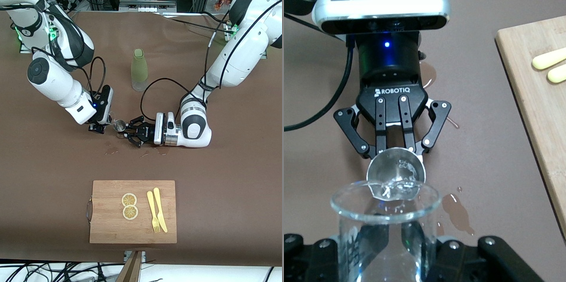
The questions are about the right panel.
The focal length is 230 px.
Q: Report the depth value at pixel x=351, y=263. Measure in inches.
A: From the viewpoint of this photo, pixel x=351, y=263 is 3.5 in away.
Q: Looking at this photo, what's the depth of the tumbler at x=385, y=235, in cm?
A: The tumbler at x=385, y=235 lies at roughly 9.5 cm from the camera.
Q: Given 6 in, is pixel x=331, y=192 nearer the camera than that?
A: No.
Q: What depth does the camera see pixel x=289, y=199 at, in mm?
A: The distance between the lens and pixel x=289, y=199 is 317 mm.
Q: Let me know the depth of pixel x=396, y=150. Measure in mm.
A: The estimated depth of pixel x=396, y=150 from the camera is 211 mm.
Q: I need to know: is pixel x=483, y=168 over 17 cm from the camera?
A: Yes.
